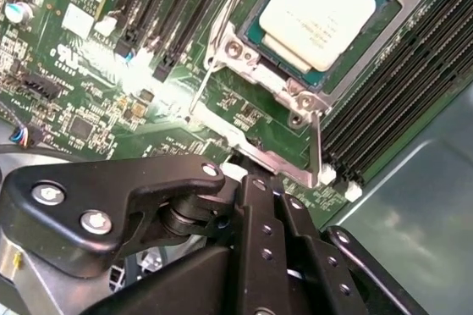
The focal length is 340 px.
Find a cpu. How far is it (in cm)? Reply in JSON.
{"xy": [316, 24], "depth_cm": 15.7}
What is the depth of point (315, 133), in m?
0.188
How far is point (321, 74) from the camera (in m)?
0.171
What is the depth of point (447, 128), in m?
0.179
